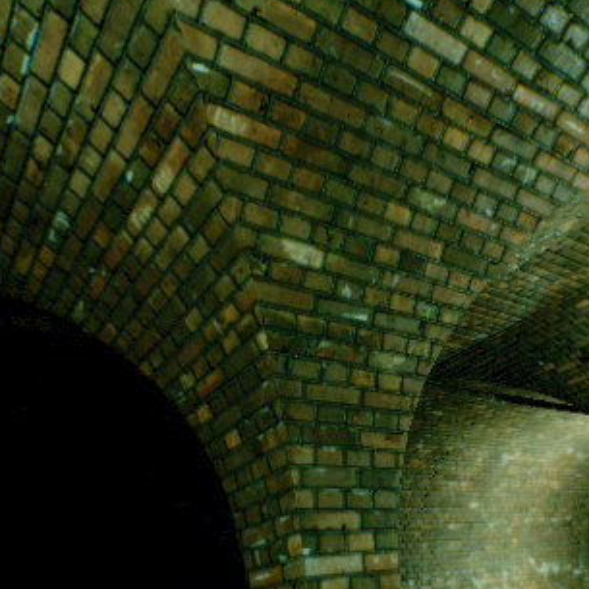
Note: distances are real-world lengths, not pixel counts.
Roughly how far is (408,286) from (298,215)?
667mm

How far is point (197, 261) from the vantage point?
2.72 metres

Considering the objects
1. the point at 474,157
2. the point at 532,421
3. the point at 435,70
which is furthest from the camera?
the point at 532,421

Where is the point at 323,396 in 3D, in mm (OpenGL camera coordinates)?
(131, -457, -2672)

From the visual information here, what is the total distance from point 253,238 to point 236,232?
7 cm

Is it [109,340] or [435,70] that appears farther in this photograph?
[109,340]

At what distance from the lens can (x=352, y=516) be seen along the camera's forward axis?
2584 millimetres

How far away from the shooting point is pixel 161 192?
268cm

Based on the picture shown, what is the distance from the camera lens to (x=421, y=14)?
2.53 meters

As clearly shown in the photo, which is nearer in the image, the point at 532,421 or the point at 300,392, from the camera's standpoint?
the point at 300,392

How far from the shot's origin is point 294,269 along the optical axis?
2.62 m

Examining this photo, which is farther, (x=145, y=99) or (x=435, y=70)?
(x=435, y=70)

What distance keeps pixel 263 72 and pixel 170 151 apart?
45 cm

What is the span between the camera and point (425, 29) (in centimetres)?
257

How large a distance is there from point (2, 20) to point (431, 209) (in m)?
1.77

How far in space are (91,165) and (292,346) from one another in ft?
3.67

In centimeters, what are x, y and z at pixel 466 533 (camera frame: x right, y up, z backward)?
(282, -391, -936)

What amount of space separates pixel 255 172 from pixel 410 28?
2.60 ft

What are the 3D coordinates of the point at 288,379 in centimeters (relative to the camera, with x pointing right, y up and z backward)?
(-2, -37, -259)

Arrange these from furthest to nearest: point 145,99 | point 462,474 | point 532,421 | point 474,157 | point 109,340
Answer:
point 462,474 → point 532,421 → point 109,340 → point 474,157 → point 145,99

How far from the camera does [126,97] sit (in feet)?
8.29

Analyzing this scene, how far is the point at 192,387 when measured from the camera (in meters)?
3.07

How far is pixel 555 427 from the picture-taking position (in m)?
8.74
